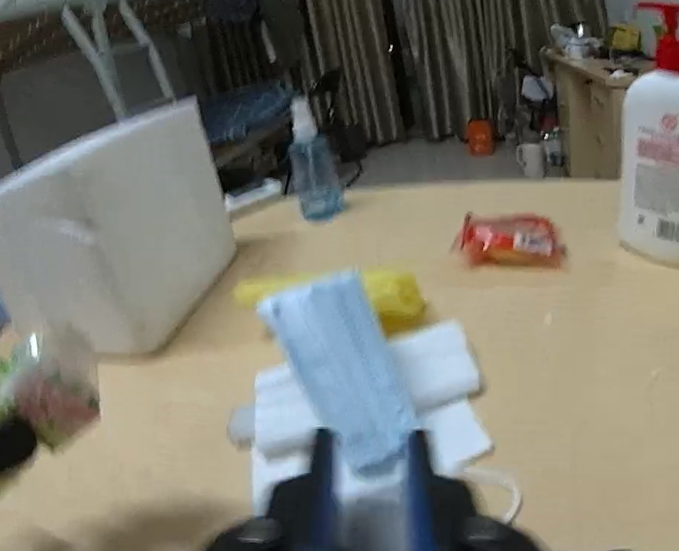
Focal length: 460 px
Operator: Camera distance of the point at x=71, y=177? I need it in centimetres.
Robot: It's 24.8 centimetres away.
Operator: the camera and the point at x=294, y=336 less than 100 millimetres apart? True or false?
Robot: false
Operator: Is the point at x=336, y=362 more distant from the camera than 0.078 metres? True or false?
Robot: true
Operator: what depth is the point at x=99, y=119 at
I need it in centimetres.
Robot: About 271.4 centimetres.
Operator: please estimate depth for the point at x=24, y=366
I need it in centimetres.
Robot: It's 12.7 centimetres away.
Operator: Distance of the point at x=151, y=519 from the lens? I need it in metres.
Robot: Somewhere near 0.191 metres.
